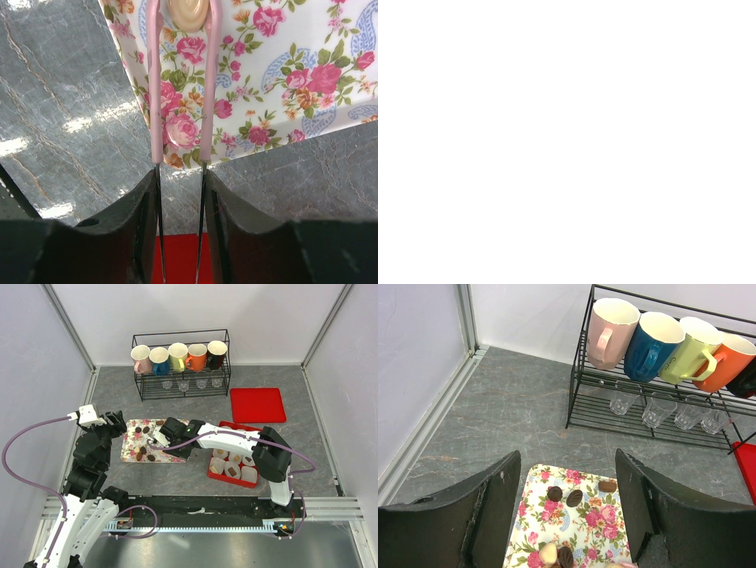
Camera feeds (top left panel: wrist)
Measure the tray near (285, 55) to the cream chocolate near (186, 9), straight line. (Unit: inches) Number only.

3.2

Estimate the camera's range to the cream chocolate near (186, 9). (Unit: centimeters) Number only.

12.8

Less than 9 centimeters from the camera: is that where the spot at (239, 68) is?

no

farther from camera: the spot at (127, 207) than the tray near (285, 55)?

no

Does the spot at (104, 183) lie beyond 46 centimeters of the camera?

no

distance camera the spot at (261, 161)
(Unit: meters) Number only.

0.217

